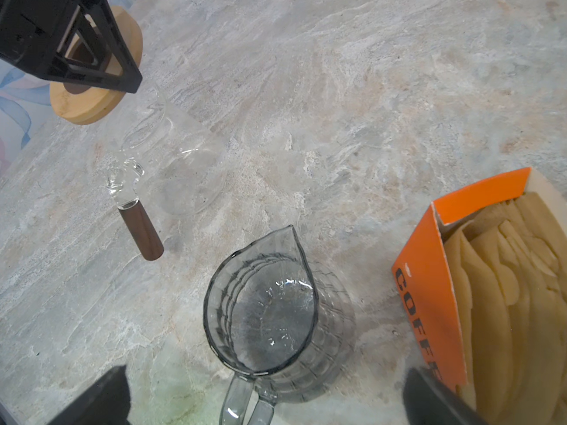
- Which image direction, left or right, takes a centred tool away from the coffee filters at (515, 299)?
- Left
- To push the coffee filters at (515, 299) off the farther of the photo's left and right edges, which side of it do I poke, right or left?
- Right
